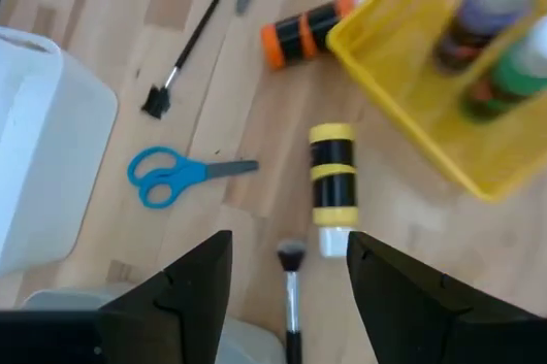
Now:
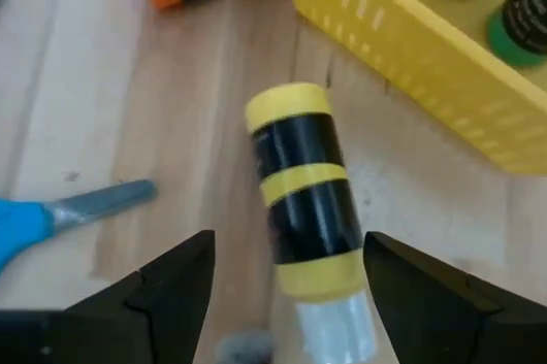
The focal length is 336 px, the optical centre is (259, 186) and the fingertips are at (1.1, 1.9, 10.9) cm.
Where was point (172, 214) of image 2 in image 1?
[265, 179]
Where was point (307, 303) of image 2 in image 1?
[323, 227]
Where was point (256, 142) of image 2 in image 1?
[312, 149]
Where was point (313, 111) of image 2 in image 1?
[342, 138]
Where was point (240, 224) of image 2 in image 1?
[299, 187]
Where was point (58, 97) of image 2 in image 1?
[214, 109]
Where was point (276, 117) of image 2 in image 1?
[323, 138]
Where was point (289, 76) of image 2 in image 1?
[338, 112]
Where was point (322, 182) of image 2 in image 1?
[340, 173]
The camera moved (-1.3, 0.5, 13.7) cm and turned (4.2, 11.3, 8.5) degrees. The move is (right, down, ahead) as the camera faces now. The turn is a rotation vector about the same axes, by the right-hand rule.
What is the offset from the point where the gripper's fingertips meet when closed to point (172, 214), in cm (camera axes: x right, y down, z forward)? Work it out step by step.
Same point in image 1: (265, 179)
Lens distortion: small
Without the rotation = (265, 179) rotated by (-4.2, -11.3, -8.5) degrees = (199, 208)
Parallax in x = 199 - 172 = 27 px
Pixels from centre = 199 - 259 = -60 px
Depth = (focal length * move right - pixels from centre * move ahead) / parallax = (336 * (-1.3) - (-60) * 13.7) / 27 = (-436.8 - (-822)) / 27 = 385.2 / 27 = 14.3 cm
Right of the camera = (x - centre x) * depth / focal length = (172 - 259) * 14.3 / 336 = -3.7 cm
Down from the camera = (y - centre y) * depth / focal length = (214 - 186) * 14.3 / 336 = 1.2 cm
Offset = (right, down, depth) - fingertips = (-3.7, 1.2, 14.3) - (1.1, 1.9, 10.9) = (-4.8, -0.7, 3.4) cm
Would closing now pinch that exact spot? no
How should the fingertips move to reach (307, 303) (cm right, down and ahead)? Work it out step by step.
Same point in image 1: (323, 227)
Lens distortion: small
Without the rotation = (323, 227) rotated by (-4.2, -11.3, -8.5) degrees = (264, 246)
Parallax in y = 246 - 303 = -57 px
Pixels from centre = 246 - 186 = 60 px
Depth = (focal length * move down - pixels from centre * move ahead) / parallax = (336 * 0.5 - 60 * 13.7) / (-57) = (168 - 822) / (-57) = -654 / (-57) = 11.5 cm
Right of the camera = (x - centre x) * depth / focal length = (307 - 259) * 11.5 / 336 = 1.6 cm
Down from the camera = (y - centre y) * depth / focal length = (303 - 186) * 11.5 / 336 = 4.0 cm
Offset = (right, down, depth) - fingertips = (1.6, 4.0, 11.5) - (1.1, 1.9, 10.9) = (0.5, 2.1, 0.6) cm
Would closing now pinch that exact spot? no
